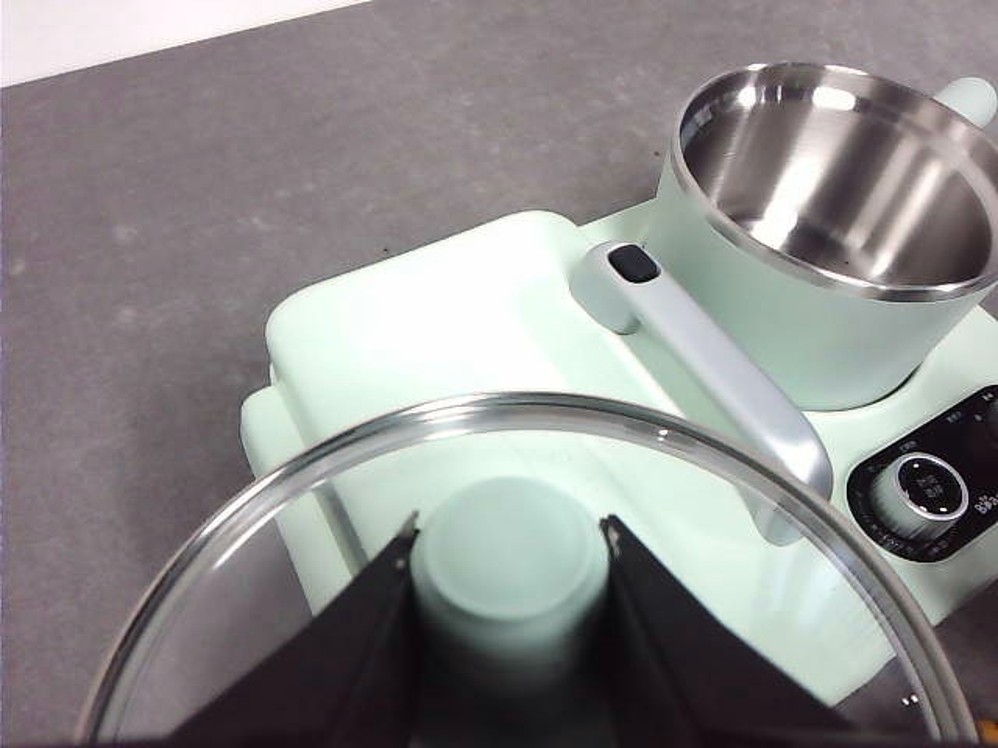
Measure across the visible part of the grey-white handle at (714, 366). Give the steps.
Real size ≈ 13.1 cm
Edges: (585, 255), (832, 467)
Size in the image = √((832 − 585)² + (467 − 255)²) = 326 px
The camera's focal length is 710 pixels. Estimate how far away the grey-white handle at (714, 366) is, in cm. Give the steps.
Depth = focal length × real size ÷ size in the image = 710 × 13.1 ÷ 326 = 28.5 cm
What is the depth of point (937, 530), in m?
0.293
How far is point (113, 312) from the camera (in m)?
0.417
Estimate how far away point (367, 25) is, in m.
0.618
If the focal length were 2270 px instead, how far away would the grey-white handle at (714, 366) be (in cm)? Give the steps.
Depth = focal length × real size ÷ size in the image = 2270 × 13.1 ÷ 326 = 91.2 cm
